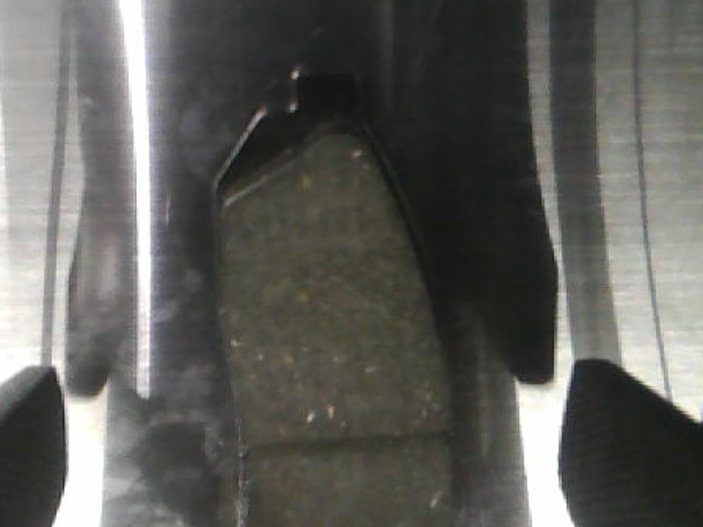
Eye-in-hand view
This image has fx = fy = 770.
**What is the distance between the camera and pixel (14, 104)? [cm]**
12.5 centimeters

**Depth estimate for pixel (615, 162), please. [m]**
0.134 meters

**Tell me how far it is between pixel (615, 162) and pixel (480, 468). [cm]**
6.2 centimeters

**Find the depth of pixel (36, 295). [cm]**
13.4 centimeters

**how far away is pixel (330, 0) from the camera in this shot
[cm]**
12.3 centimeters

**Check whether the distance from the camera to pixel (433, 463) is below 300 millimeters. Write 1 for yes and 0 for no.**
1

